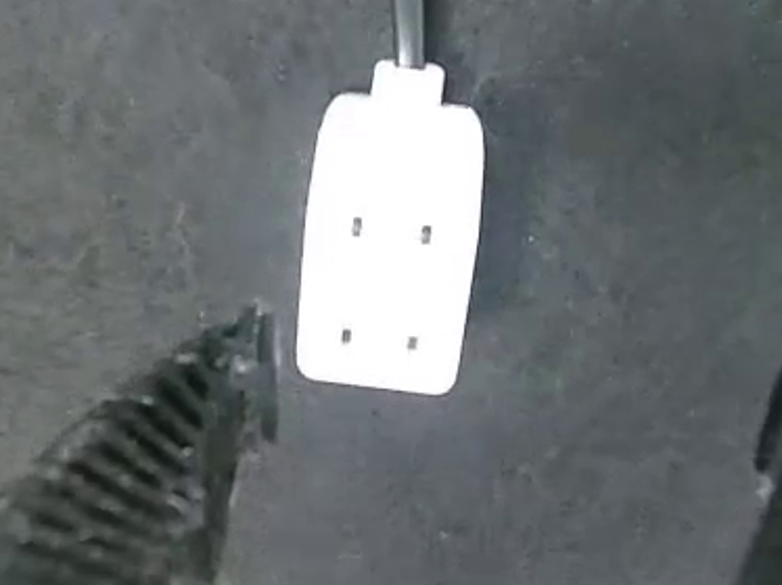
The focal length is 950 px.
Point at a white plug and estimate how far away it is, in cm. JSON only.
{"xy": [398, 161], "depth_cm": 15.9}
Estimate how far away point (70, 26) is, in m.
0.168
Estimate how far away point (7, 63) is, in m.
0.172
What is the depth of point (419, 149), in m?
0.158
